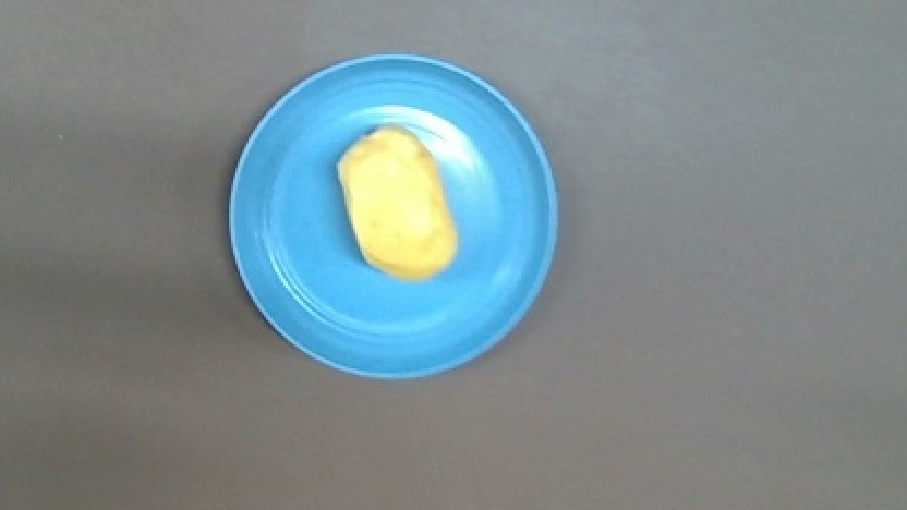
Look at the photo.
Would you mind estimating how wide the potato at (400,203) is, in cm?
I'd put it at 5.7 centimetres.
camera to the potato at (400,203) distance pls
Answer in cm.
48.0 centimetres, roughly.
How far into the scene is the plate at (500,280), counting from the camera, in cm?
About 52.8 centimetres from the camera.
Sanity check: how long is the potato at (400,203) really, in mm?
Approximately 90 millimetres.
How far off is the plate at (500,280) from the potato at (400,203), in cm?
That's roughly 9.0 centimetres.
